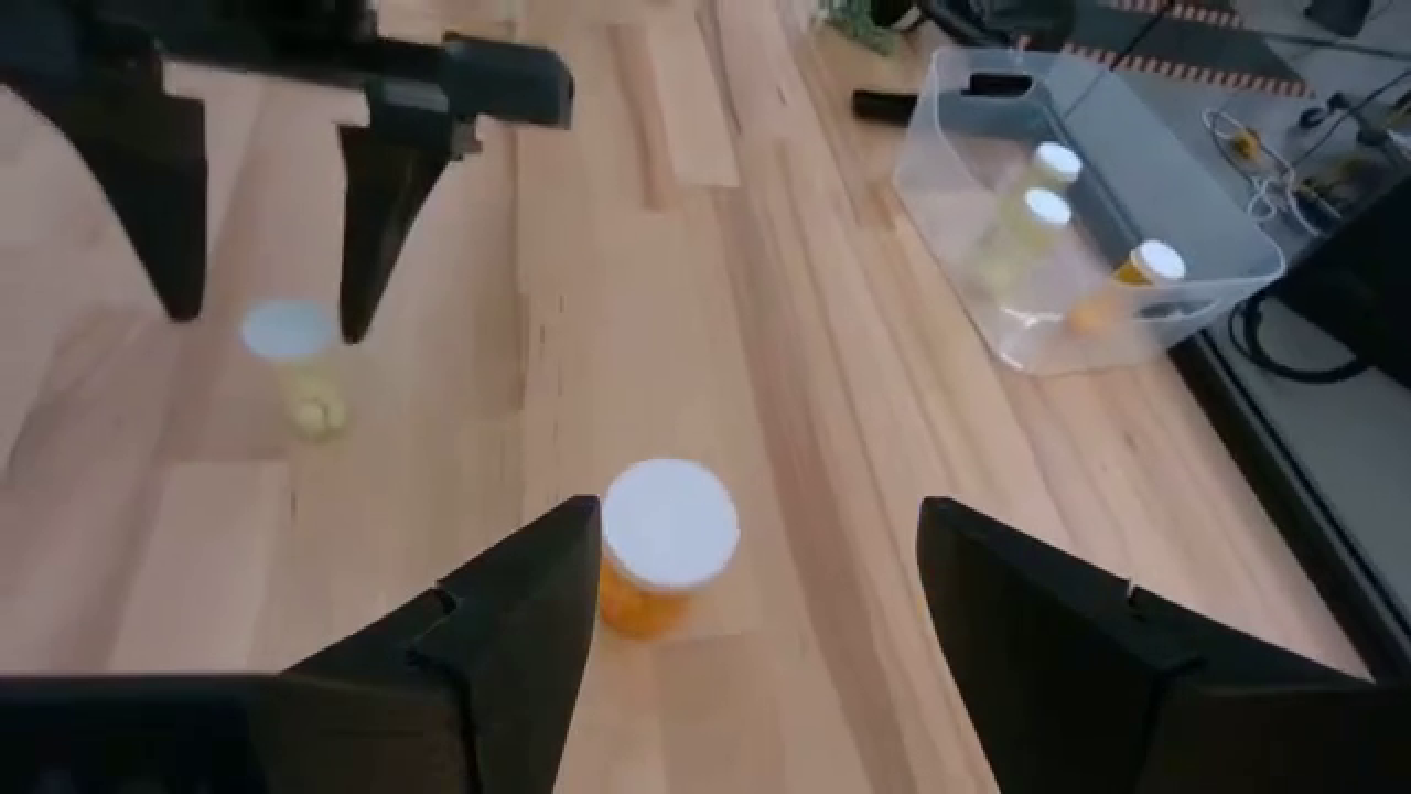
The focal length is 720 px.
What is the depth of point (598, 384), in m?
0.337
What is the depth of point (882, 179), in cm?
47.9
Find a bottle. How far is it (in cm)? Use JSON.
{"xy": [1154, 267], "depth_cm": 37.2}
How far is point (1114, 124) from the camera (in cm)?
46.4
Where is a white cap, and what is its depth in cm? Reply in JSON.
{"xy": [669, 508], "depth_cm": 23.8}
